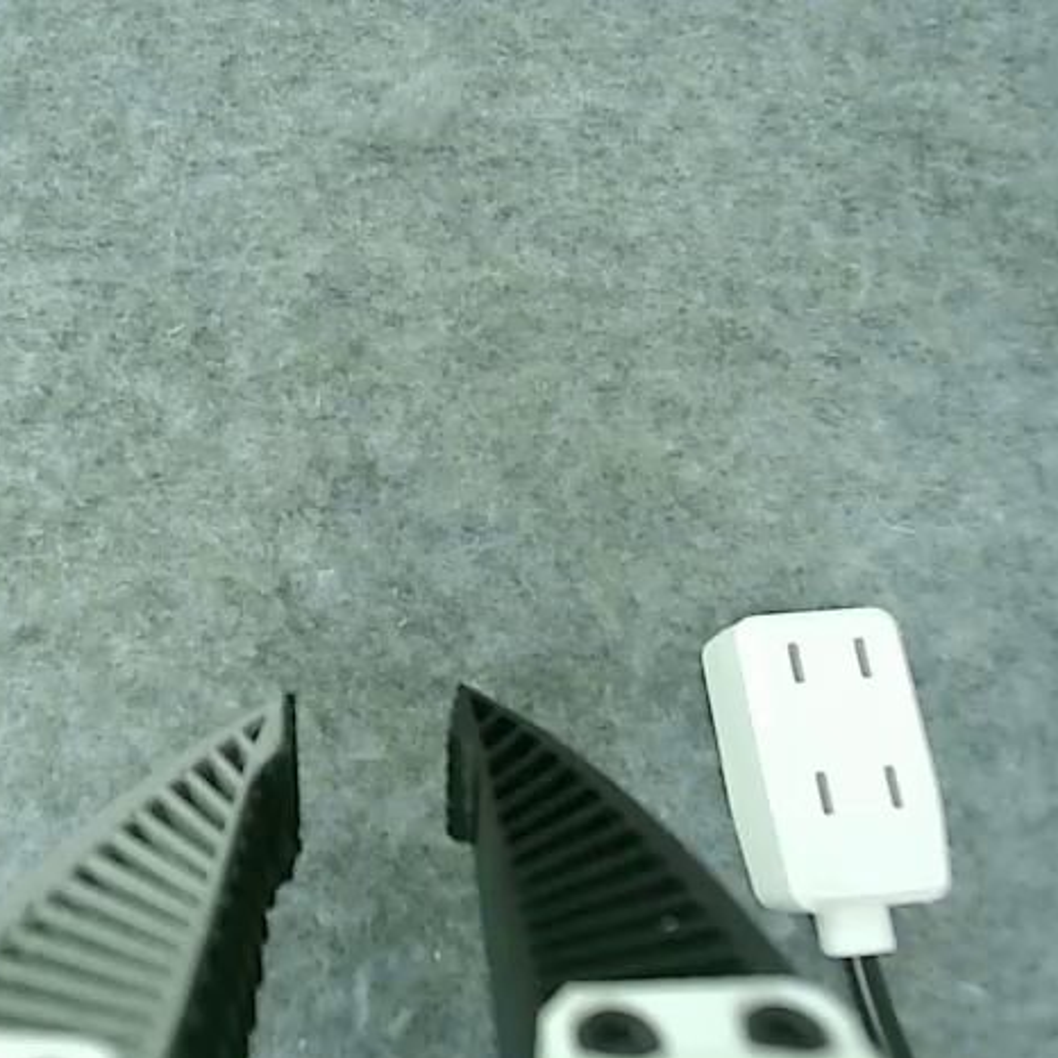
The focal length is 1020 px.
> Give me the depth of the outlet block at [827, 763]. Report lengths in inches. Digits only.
6.7
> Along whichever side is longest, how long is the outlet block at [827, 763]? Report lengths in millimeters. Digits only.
57
